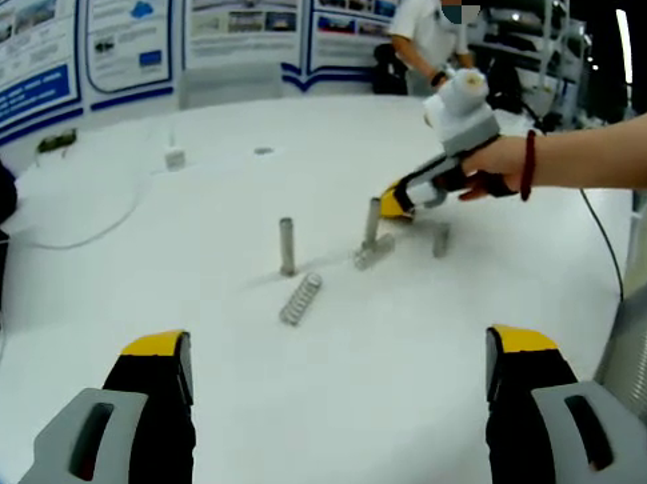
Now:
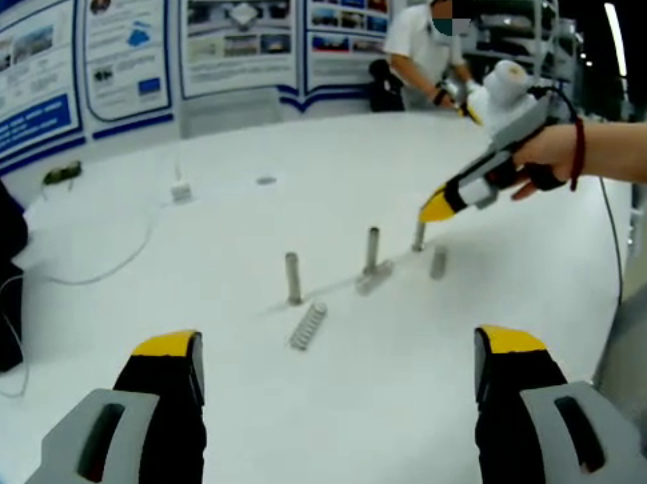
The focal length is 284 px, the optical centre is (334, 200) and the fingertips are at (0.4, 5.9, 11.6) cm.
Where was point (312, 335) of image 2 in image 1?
[305, 309]
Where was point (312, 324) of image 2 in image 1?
[305, 297]
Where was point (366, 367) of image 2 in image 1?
[362, 347]
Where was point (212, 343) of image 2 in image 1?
[200, 327]
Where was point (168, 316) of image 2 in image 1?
[153, 287]
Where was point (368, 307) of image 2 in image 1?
[366, 283]
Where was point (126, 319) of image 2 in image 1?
[109, 286]
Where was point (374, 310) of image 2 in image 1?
[371, 286]
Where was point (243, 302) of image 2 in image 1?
[232, 271]
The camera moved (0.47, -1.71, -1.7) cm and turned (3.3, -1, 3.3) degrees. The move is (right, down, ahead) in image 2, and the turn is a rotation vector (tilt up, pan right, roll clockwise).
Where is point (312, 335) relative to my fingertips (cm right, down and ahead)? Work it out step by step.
In image 1: (305, 309)
Lens distortion: small
Without the rotation = (305, 309) rotated by (-3.3, 1, -3.3) degrees = (316, 329)
Shift in y = 329 - 335 = -6 px, too small to triangulate
Estimated depth ~ 23.8 cm
Right of the camera ~ -2.0 cm
Down from the camera ~ 12.3 cm
From the fingertips = (right, down, depth) - fingertips = (-2.0, 12.3, 23.8) - (0.4, 5.9, 11.6) = (-2.4, 6.4, 12.2) cm
Between the fingers? no
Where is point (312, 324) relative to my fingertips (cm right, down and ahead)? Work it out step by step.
In image 1: (305, 297)
Lens distortion: small
Without the rotation = (305, 297) rotated by (-3.3, 1, -3.3) degrees = (316, 317)
Shift in y = 317 - 324 = -7 px, too small to triangulate
Estimated depth ~ 24.7 cm
Right of the camera ~ -2.0 cm
Down from the camera ~ 11.7 cm
From the fingertips = (right, down, depth) - fingertips = (-2.0, 11.7, 24.7) - (0.4, 5.9, 11.6) = (-2.4, 5.8, 13.1) cm
Between the fingers? no
